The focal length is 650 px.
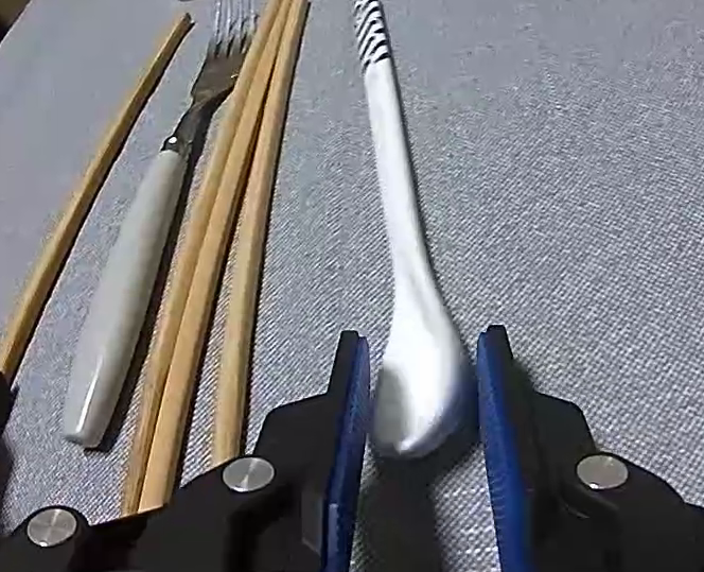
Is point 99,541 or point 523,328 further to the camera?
point 523,328

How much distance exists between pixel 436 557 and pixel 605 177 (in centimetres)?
9.7

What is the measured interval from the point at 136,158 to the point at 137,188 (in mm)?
19

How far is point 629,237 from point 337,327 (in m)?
0.070

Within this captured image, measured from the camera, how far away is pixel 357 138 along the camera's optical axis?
0.625 feet

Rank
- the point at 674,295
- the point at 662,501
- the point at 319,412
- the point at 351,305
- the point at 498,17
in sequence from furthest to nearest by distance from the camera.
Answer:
the point at 498,17, the point at 351,305, the point at 674,295, the point at 319,412, the point at 662,501

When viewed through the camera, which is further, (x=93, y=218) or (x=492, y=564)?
(x=93, y=218)

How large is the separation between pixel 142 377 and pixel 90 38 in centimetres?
24.4

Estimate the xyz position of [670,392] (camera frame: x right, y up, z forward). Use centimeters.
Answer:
(6.1, -2.2, 11.4)

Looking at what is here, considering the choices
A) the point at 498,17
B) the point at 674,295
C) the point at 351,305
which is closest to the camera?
the point at 674,295

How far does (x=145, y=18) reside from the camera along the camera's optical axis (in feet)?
1.025

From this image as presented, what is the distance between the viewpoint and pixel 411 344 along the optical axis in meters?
0.132

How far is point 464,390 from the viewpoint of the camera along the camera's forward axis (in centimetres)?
12.4

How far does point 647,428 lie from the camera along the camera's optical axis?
11.2 cm

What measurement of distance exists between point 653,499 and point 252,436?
9.3 centimetres

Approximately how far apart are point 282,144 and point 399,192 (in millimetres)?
54

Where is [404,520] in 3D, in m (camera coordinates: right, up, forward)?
(0.009, -0.046, 0.121)

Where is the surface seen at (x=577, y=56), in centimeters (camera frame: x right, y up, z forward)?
(6.7, 6.8, 17.7)

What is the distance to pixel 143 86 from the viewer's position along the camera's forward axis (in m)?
0.258

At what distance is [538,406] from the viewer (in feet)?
0.322

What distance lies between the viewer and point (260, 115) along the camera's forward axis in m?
0.213

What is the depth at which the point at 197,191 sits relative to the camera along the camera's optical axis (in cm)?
20.4

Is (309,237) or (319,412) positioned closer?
(319,412)
